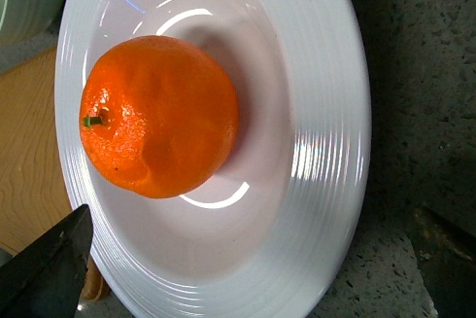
How far back from the lens is the orange? around 14.9 cm
How far off is the plate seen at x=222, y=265 from the hand's fingertips? around 8.3 cm
How far left or right should I steer the arm to line up with the orange? 2.8 cm left
